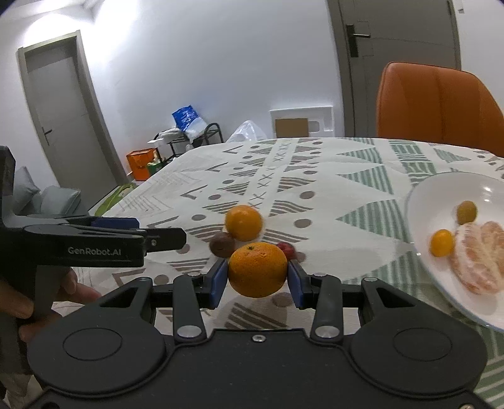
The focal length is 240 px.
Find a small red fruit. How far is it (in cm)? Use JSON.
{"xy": [289, 246], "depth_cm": 20.2}
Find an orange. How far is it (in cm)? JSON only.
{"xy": [258, 266], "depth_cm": 12.9}
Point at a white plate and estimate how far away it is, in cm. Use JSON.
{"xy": [433, 202], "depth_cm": 19.2}
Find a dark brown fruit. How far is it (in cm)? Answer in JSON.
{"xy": [221, 244], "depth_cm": 22.2}
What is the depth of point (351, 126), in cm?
149.0
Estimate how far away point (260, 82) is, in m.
1.544
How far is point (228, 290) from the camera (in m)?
0.194
